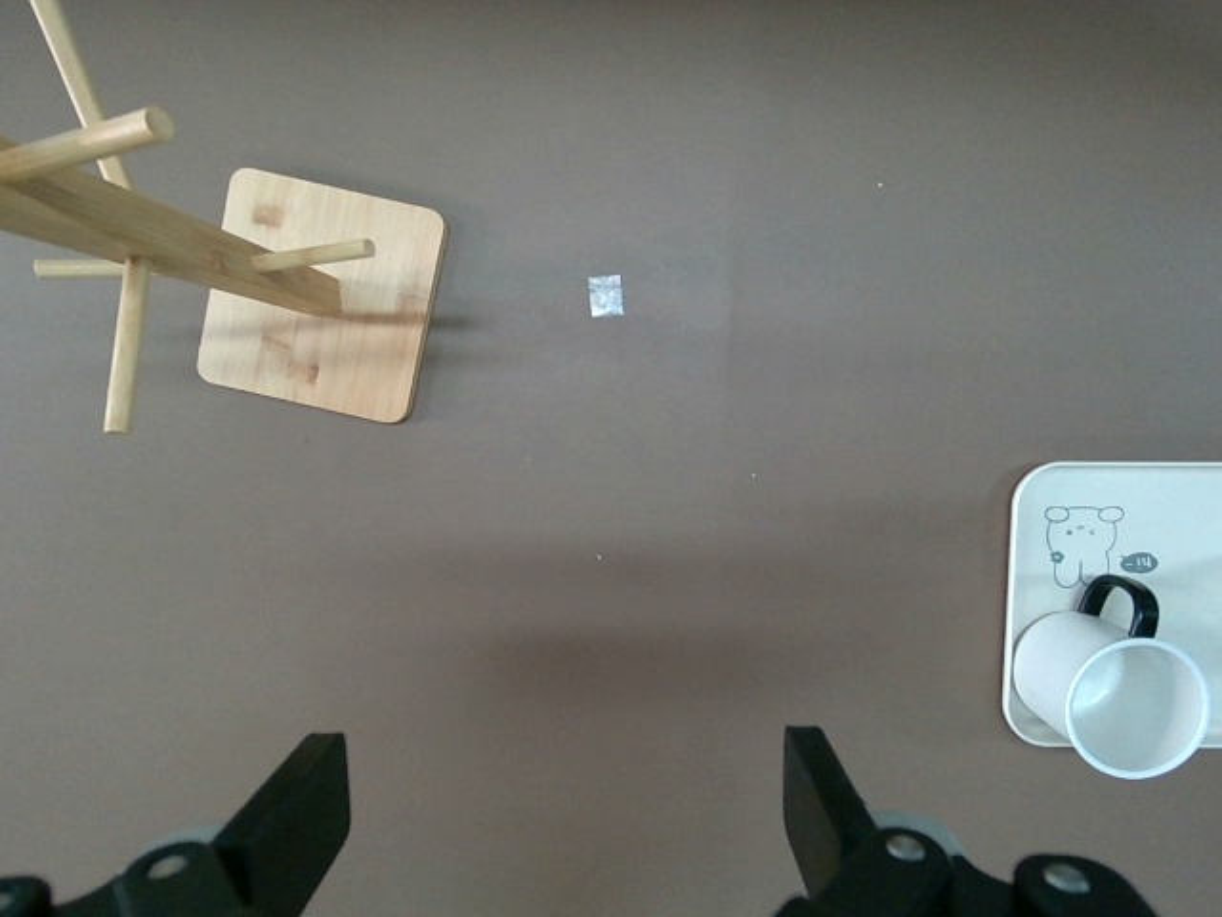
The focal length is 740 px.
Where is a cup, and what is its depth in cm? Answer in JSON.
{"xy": [1127, 696], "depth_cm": 54.9}
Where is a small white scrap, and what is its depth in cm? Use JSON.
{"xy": [604, 287], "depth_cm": 54.6}
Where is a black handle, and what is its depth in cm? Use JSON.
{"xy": [1100, 587], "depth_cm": 53.7}
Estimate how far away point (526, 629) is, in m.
0.569
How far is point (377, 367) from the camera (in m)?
0.549
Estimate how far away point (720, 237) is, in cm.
54.2
